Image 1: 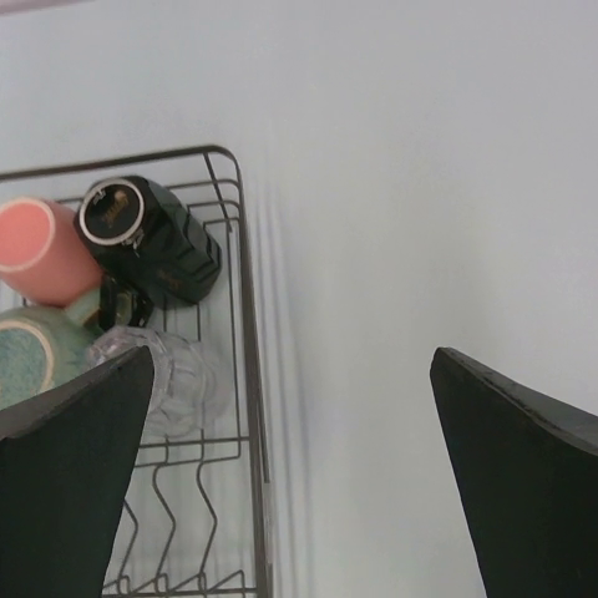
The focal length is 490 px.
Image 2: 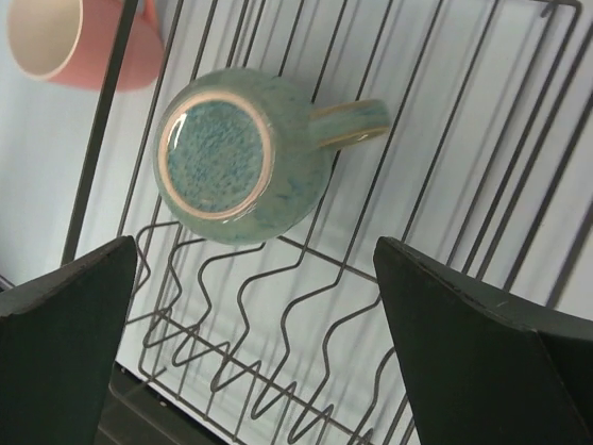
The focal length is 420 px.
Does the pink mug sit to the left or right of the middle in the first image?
left

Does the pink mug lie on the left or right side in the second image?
left

